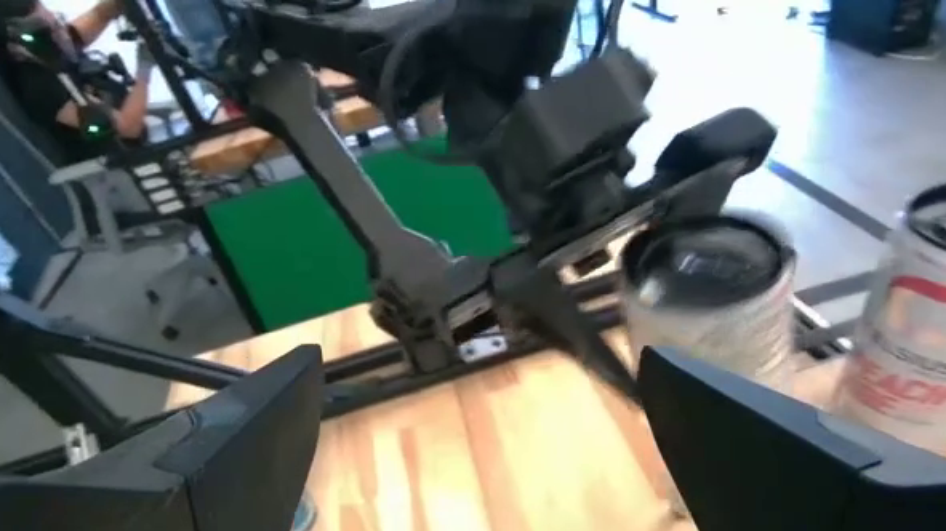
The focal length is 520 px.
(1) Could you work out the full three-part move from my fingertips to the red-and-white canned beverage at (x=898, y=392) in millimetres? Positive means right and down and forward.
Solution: [201, 76, 113]
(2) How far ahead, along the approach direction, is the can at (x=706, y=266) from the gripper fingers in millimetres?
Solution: 83
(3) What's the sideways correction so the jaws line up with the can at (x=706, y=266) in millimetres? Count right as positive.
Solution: 84
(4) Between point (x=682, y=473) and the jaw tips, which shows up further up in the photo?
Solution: the jaw tips
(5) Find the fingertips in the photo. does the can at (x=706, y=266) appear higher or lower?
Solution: higher
